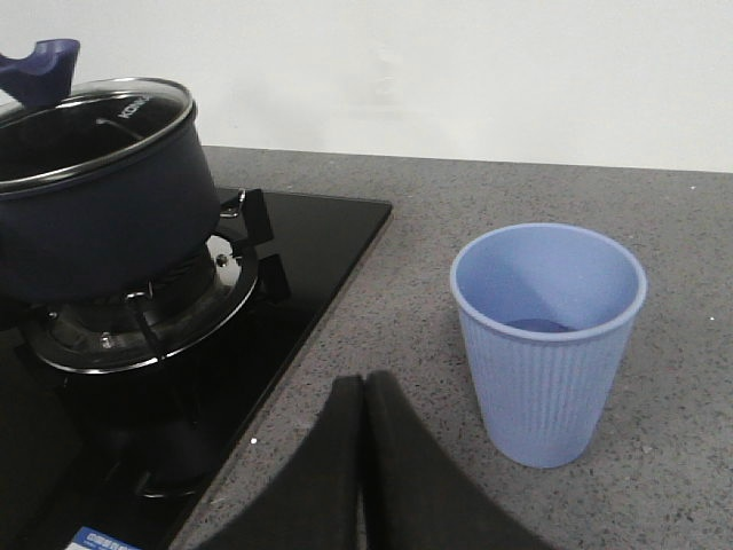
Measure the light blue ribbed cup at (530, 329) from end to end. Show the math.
Physical size ~ 11.8 cm
Edge pixels: (490, 437), (569, 225)
Size in the image = sqrt((569 - 490)**2 + (437 - 225)**2) = 226 px
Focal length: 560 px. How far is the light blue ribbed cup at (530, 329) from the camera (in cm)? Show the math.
Depth = focal length * physical size / size in the image = 560 * 11.8 / 226 = 29.2 cm
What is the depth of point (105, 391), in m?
0.370
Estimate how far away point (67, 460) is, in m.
0.330
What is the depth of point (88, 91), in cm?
38.6
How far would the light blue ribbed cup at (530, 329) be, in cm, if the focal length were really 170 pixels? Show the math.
Depth = focal length * physical size / size in the image = 170 * 11.8 / 226 = 8.9 cm
